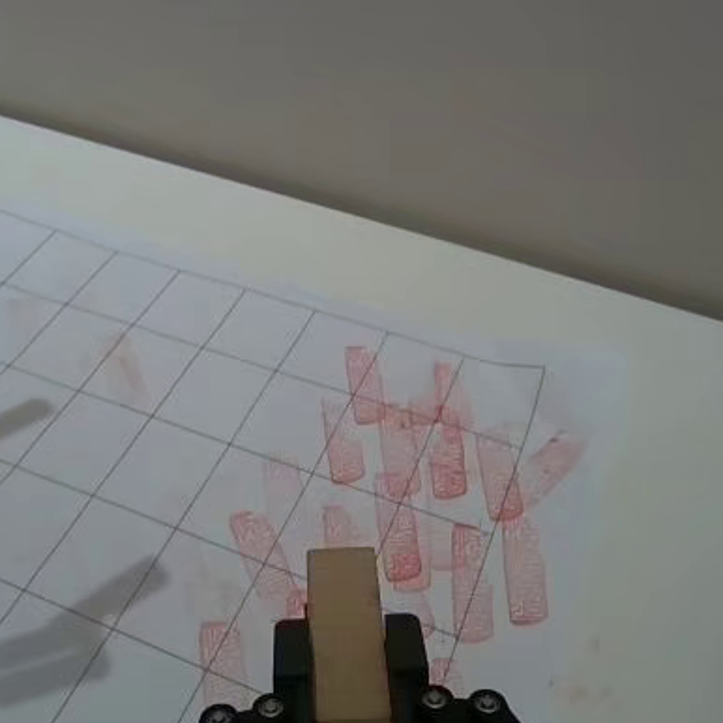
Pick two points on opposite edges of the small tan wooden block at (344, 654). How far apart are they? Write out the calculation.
Real span ≈ 1.5 cm
Endpoints: (313, 656), (382, 653)
Span in the image = sqrt((382 - 313)^2 + (656 - 653)^2) = 69 px
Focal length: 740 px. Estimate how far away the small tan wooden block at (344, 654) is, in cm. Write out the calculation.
Distance = focal length * real span / span in the image = 740 * 1.5 / 69 = 16.1 cm
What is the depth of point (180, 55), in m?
0.343
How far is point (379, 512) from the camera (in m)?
0.258
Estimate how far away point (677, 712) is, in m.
0.224
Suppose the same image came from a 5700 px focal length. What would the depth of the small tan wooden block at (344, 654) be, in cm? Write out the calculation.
Distance = focal length * real span / span in the image = 5700 * 1.5 / 69 = 123.9 cm
